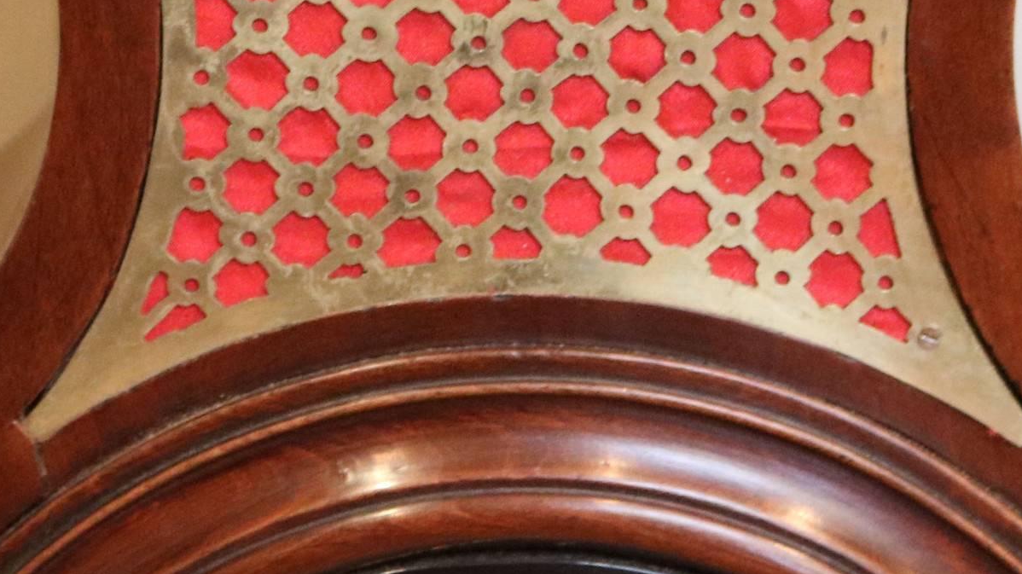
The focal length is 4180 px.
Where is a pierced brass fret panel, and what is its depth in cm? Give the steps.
Location: (533, 110)
Opposite edges: (165, 103), (902, 110)
Apparent size = sqrt((902 - 165)^2 + (110 - 103)^2) = 737 px
Real size ≈ 10.8 cm
Distance = focal length * real size / apparent size = 4180 * 10.8 / 737 = 61.3 cm
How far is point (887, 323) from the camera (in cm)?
61.6
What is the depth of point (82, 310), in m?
0.612
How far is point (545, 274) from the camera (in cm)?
61.3
